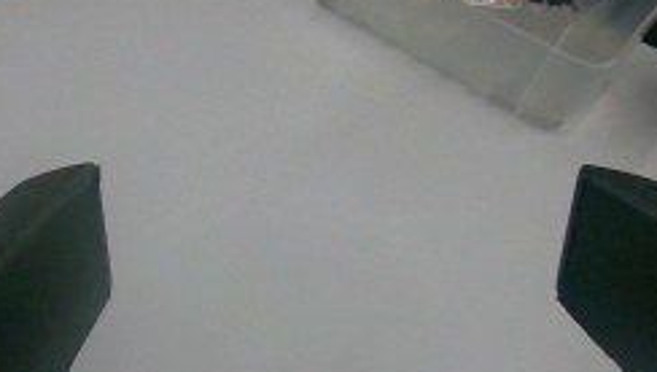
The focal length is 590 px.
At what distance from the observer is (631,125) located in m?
0.44

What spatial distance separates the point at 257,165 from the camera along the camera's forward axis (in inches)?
12.18

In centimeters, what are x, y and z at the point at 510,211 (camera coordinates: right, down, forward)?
(10.1, 1.5, 33.1)

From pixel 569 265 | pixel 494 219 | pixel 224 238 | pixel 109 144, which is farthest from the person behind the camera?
pixel 494 219

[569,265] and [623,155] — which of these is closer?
[569,265]

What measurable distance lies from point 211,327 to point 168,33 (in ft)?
0.75

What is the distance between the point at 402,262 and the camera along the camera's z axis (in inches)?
11.13

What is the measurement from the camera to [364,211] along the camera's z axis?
0.994 ft

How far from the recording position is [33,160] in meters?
0.28

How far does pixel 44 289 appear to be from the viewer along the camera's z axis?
0.07 meters

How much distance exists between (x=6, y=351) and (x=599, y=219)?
8.7cm

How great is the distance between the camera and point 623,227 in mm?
90

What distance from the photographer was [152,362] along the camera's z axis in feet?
0.70

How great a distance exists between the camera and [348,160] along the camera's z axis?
0.33 meters

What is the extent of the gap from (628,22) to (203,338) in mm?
385

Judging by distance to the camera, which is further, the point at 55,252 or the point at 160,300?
the point at 160,300

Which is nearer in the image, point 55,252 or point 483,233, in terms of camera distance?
point 55,252

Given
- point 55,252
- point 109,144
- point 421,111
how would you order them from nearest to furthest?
point 55,252
point 109,144
point 421,111

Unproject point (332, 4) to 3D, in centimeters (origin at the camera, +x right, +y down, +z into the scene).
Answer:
(0.2, -13.8, 45.4)

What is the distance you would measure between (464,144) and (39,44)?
0.869 feet

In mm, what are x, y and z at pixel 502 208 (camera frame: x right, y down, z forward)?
(96, 13, 331)

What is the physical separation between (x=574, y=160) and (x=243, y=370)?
0.27 meters

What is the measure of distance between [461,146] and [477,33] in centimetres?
8.4
